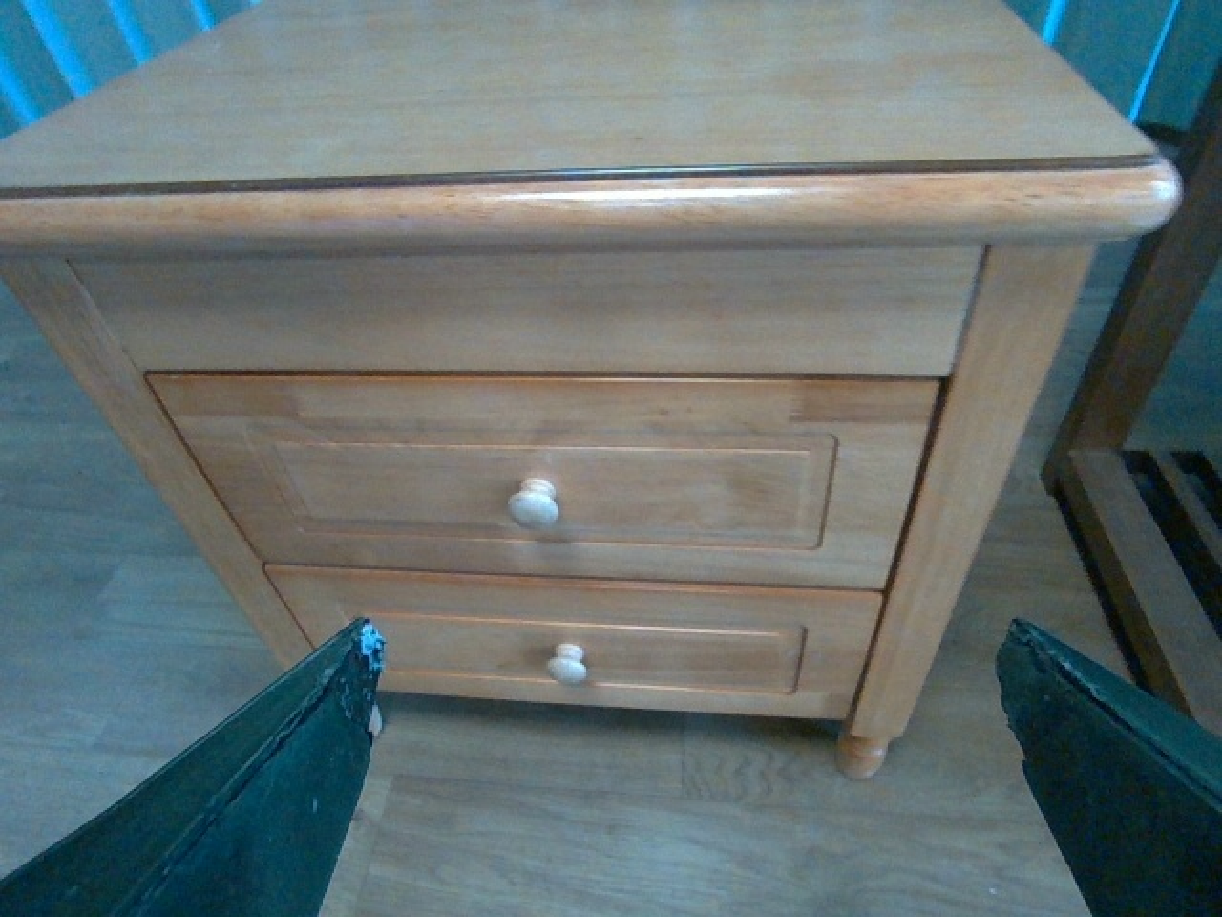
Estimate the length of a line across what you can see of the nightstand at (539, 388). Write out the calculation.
True size ≈ 44.3 cm
Endpoints: (86, 388), (1039, 388)
Size in pixels = 1039 − 86 = 953 px
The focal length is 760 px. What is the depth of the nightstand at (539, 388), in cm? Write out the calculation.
Distance = focal length × true size / size in pixels = 760 × 44.3 / 953 = 35.3 cm
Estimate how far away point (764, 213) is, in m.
0.26
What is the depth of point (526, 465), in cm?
37.8
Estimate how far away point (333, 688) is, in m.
0.08
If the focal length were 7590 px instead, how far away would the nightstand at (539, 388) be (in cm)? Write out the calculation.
Distance = focal length × true size / size in pixels = 7590 × 44.3 / 953 = 352.8 cm
